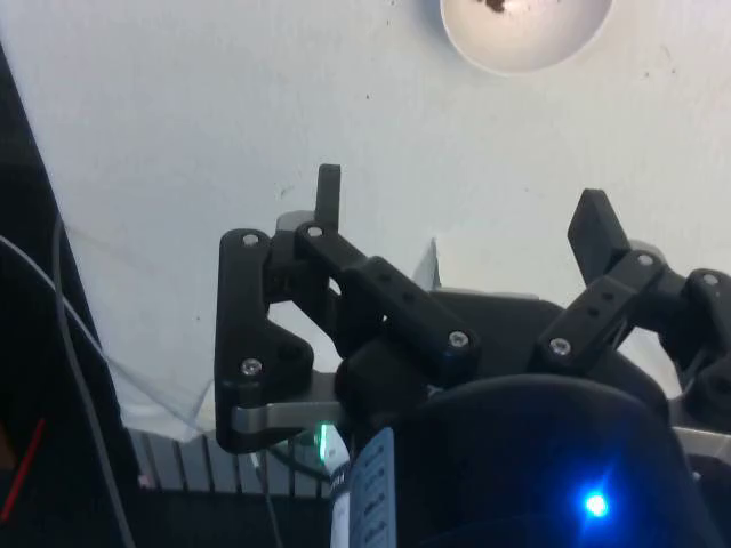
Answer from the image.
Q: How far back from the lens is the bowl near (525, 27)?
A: 0.531 m
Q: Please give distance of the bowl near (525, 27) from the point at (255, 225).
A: 0.316 m
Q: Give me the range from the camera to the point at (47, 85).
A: 0.594 m
